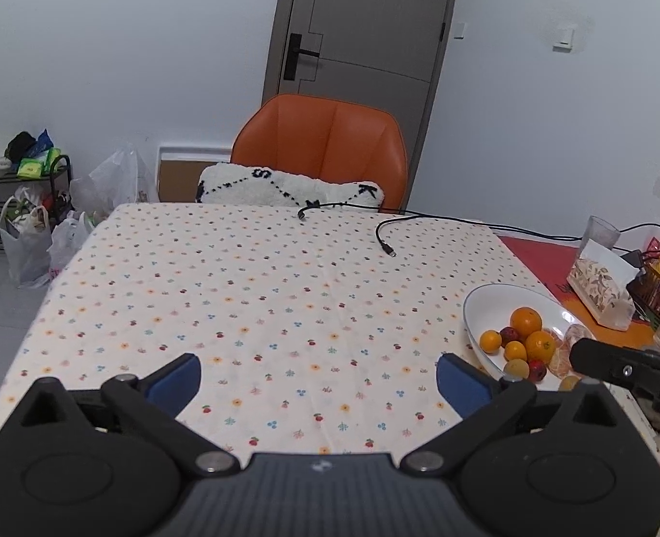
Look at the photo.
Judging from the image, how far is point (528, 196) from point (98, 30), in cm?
It comes to 200.1 centimetres.

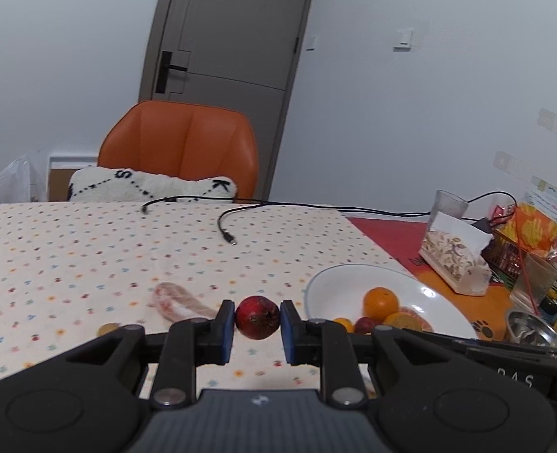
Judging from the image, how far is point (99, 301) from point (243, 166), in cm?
It comes to 62.4 centimetres.

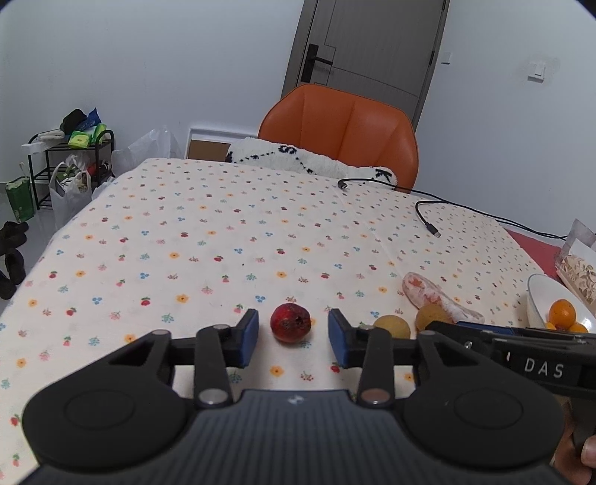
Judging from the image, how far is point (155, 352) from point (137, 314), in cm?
It comes to 9.4 centimetres.

